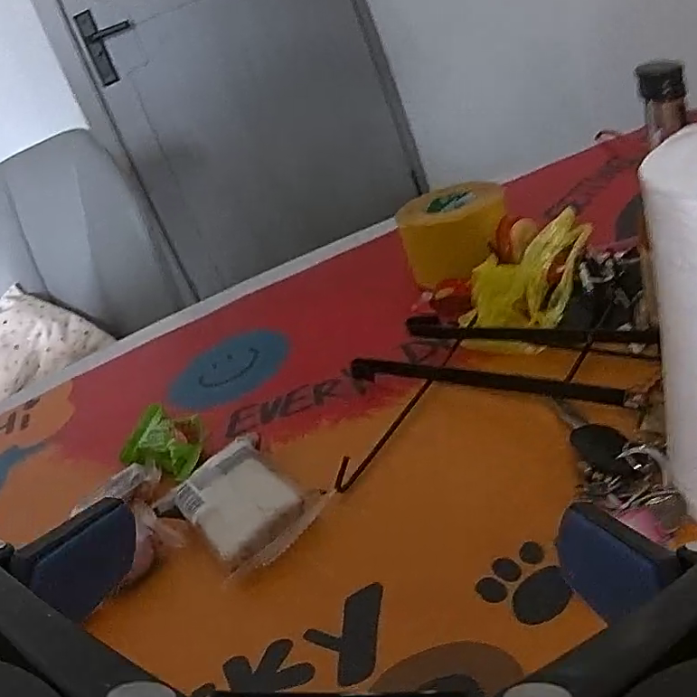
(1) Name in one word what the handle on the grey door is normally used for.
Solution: Opening
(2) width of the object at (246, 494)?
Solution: 5.1 cm.
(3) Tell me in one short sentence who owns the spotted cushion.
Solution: The photo doesn't show who owns the cushion, so I can't tell.
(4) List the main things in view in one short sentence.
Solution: A painted table holds a yellow tape roll, a yellow plastic bag, a black metal rack, a white roll, a bottle with a black cap and some small packets, with a grey door, a grey chair and a spotted cushion behind it.
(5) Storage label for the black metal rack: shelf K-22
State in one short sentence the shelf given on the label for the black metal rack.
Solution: The label gives shelf K-22 for the black metal rack.
